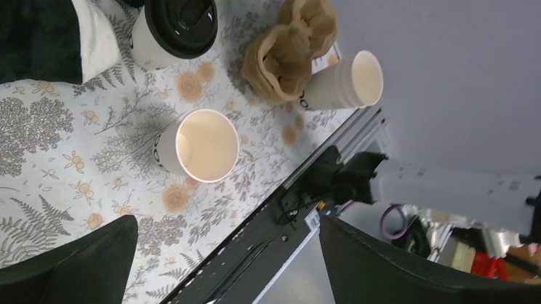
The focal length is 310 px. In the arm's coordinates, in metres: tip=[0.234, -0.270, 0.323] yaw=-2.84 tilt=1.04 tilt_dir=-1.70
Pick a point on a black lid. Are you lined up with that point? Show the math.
Black lid: pixel (182, 20)
Going straight down, the gripper lands at: (91, 198)
Gap right in the image: about 0.062 m
Gap up in the image: about 0.196 m
Image right, in the arm's axes = (cos(yaw), sin(yaw)) = (cos(-2.84), sin(-2.84)) = (-0.955, -0.297)
Image up, in the arm's axes = (-sin(yaw), cos(yaw)) = (0.297, -0.955)
Move = gap right * image right + gap up * image up = 0.062 * (-0.955, -0.297) + 0.196 * (0.297, -0.955) = (-0.001, -0.206) m
Goal = tip + move = (0.234, -0.270) + (-0.001, -0.206) = (0.233, -0.476) m
Length of the move = sqrt((-0.001)^2 + (-0.206)^2) = 0.206 m
Lined up (within 0.02 m)? 0.206 >= 0.02, so no
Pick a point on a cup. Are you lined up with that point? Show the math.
Cup: pixel (345, 86)
Going straight down, the gripper lands at: (91, 198)
Gap right in the image: about 0.347 m
Gap up in the image: about 0.176 m
Image right, in the arm's axes = (cos(yaw), sin(yaw)) = (cos(-2.84), sin(-2.84)) = (-0.955, -0.297)
Image up, in the arm's axes = (-sin(yaw), cos(yaw)) = (0.297, -0.955)
Move = gap right * image right + gap up * image up = 0.347 * (-0.955, -0.297) + 0.176 * (0.297, -0.955) = (-0.279, -0.271) m
Goal = tip + move = (0.234, -0.270) + (-0.279, -0.271) = (-0.045, -0.541) m
Length of the move = sqrt((-0.279)^2 + (-0.271)^2) = 0.389 m
Lined up (within 0.02 m)? 0.389 >= 0.02, so no
